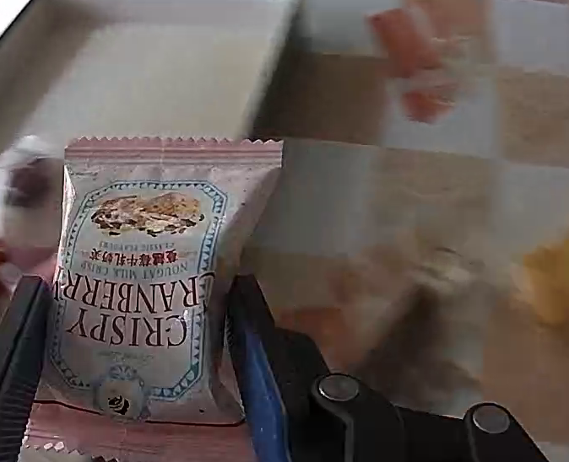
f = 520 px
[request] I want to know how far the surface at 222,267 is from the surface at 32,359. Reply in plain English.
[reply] ~4.4cm
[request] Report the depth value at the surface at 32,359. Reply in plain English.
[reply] Estimated at 9.2cm.
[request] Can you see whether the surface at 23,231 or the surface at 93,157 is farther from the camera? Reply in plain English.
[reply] My answer is the surface at 23,231.
